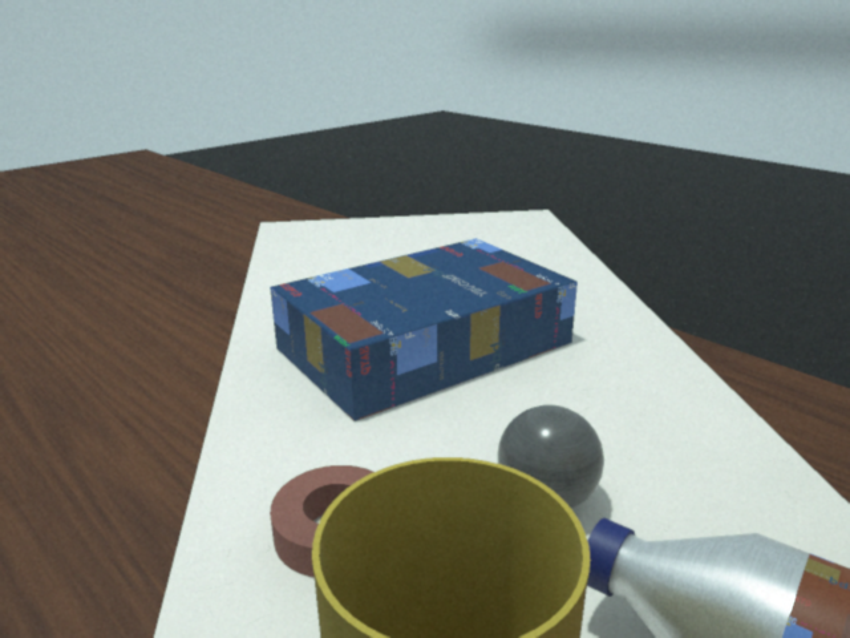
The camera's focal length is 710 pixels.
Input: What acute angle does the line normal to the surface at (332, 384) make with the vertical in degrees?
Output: 90 deg
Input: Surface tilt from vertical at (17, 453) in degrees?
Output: 90 deg
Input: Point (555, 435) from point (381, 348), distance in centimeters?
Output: 14.1 cm
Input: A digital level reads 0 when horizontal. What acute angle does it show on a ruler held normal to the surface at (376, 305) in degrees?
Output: 90 deg
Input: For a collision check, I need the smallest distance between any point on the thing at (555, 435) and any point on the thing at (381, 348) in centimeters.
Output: 10.0 cm
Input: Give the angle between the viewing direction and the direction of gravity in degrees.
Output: 65 deg
